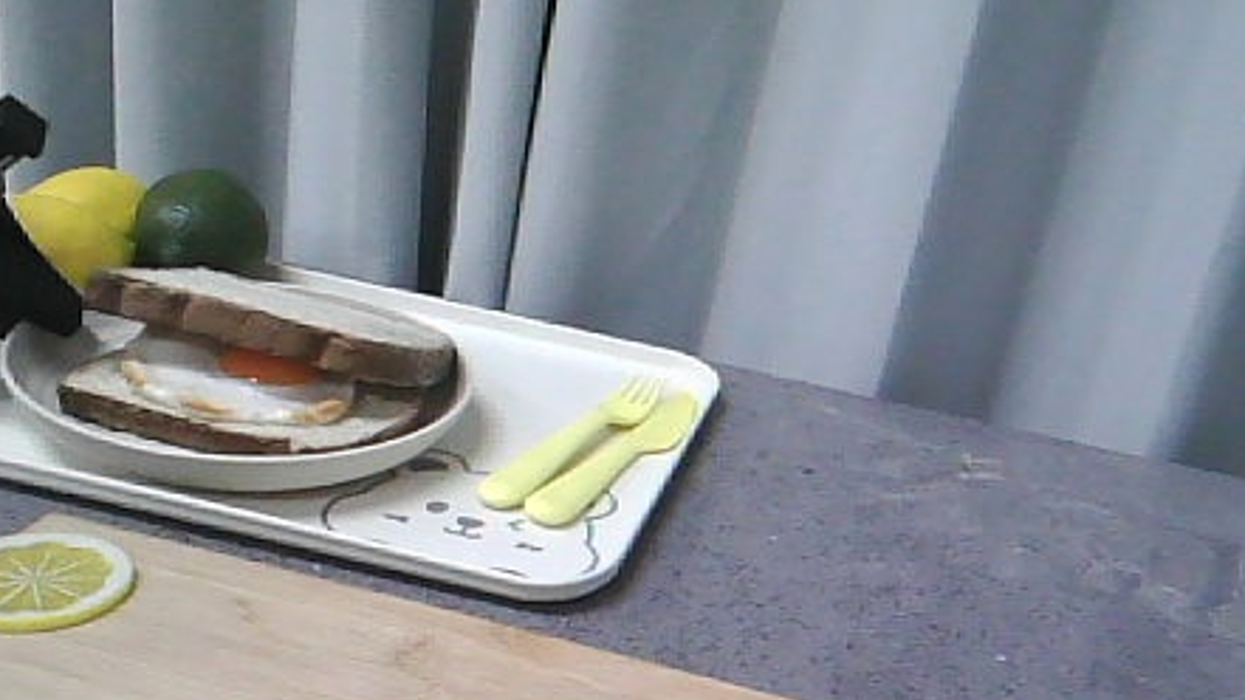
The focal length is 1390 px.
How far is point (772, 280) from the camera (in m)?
0.82
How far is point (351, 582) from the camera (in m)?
0.53
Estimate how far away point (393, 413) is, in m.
0.61
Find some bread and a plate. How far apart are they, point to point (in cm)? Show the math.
Bread: pixel (343, 337), depth ≈ 59.6 cm
Plate: pixel (35, 357), depth ≈ 61.3 cm
Difference in the image plane ≈ 13.9 cm
Depth difference = 61.3 - 59.6 = 1.7 cm
Distance = √(difference in the image plane² + depth difference²) = √(13.9² + 1.7²) = 14.0 cm
